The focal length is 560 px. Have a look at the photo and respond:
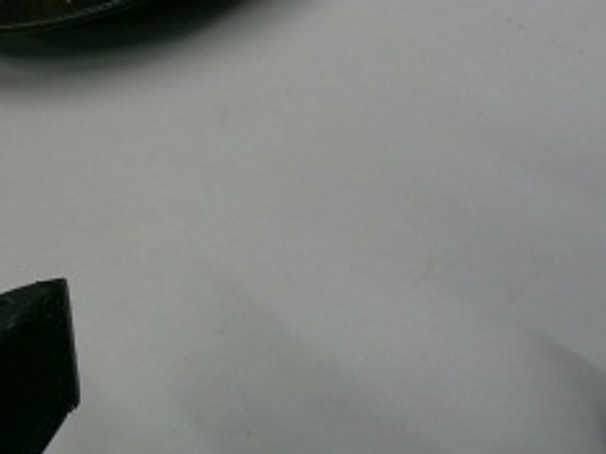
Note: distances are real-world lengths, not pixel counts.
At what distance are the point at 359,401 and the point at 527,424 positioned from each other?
32mm

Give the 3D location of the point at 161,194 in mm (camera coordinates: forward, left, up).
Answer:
(153, 39, 9)

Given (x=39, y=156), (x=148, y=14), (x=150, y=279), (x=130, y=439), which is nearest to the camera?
(x=130, y=439)

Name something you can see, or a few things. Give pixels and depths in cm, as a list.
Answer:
- plate (9, 1): 19.6 cm

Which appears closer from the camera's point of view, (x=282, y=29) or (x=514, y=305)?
(x=514, y=305)

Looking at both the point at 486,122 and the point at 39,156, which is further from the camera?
the point at 39,156

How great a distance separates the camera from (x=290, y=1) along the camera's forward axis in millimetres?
193

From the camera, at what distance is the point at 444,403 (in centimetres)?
10.9

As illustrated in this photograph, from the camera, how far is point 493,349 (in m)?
0.113

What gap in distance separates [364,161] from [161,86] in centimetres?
7.4

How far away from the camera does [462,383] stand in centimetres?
11.0

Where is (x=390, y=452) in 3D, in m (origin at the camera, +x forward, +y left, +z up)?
(0.105, -0.017, -0.043)

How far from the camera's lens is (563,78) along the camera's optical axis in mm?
152

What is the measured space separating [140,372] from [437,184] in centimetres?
8.3

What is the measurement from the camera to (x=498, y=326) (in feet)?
0.380

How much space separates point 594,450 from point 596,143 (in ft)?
0.244

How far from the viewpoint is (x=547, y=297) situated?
0.117 meters

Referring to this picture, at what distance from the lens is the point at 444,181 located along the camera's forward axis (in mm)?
139
